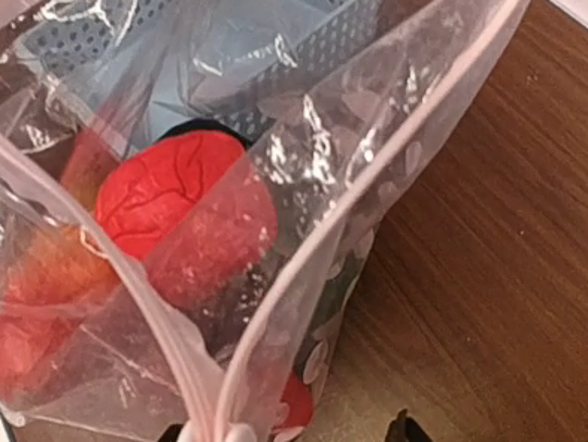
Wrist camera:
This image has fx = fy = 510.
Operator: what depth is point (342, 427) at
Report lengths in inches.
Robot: ~12.1 inches
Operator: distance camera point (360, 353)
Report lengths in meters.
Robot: ~0.334 meters
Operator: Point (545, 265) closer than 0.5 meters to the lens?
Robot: yes
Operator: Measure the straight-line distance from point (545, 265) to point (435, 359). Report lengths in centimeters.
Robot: ~11.9 centimeters
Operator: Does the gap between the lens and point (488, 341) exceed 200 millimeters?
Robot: yes
